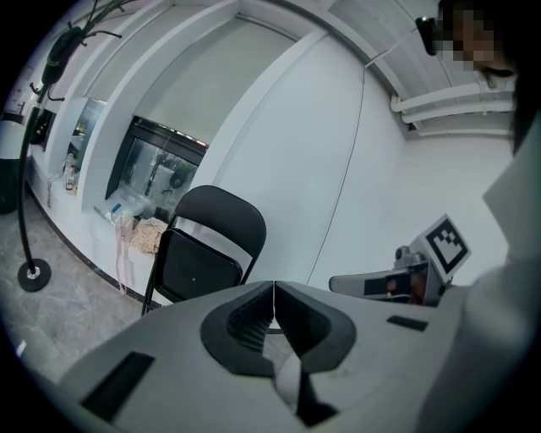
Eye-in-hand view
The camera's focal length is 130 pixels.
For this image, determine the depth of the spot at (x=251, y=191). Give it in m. Approx. 0.650 meters.
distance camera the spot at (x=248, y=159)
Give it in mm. Approx. 613 millimeters.
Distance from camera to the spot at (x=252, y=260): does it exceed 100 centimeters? No.
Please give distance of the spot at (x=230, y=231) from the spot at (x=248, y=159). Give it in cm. Approx. 37.0 centimeters.
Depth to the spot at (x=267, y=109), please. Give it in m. Approx. 0.568 meters.
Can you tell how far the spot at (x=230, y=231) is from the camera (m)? Approx. 0.551 meters.
